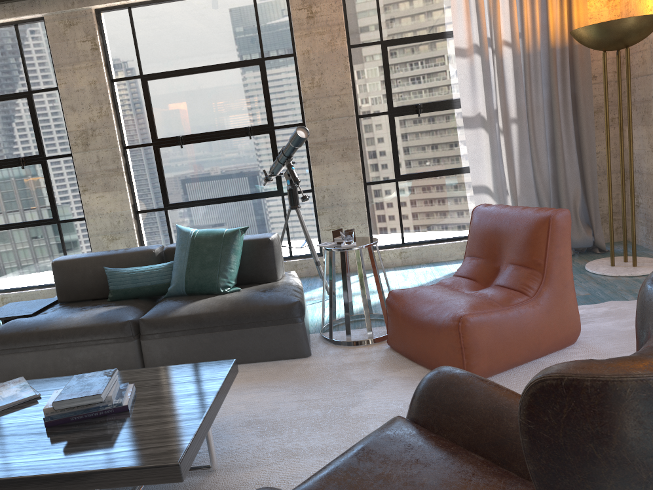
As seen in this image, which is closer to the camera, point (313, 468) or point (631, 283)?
point (313, 468)

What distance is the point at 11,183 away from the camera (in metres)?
5.68

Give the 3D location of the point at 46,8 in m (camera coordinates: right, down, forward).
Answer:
(-2.51, -2.12, 5.21)

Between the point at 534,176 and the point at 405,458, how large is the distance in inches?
164

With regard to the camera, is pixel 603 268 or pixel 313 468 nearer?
pixel 313 468

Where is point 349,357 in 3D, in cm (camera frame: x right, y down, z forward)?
(14, 66, 344)

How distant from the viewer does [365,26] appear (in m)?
5.22

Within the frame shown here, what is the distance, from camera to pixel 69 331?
142 inches

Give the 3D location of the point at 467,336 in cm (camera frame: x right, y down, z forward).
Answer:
(69, 45, 285)

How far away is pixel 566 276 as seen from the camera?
122 inches

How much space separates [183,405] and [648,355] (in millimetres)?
1885

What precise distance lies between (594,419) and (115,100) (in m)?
5.46

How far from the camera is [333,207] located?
5.47 m

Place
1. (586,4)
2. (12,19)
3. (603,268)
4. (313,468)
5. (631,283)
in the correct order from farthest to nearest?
(12,19)
(586,4)
(603,268)
(631,283)
(313,468)

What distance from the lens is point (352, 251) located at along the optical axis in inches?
218

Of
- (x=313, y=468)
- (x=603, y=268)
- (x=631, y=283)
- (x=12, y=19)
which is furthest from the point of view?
(x=12, y=19)

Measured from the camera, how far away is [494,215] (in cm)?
343

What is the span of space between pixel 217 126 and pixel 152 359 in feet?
8.60

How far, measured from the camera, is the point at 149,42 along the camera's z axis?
535 cm

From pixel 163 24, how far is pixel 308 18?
134 cm

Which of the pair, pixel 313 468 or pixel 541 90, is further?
pixel 541 90

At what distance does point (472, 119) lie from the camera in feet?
16.8

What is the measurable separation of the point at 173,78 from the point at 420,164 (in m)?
2.44
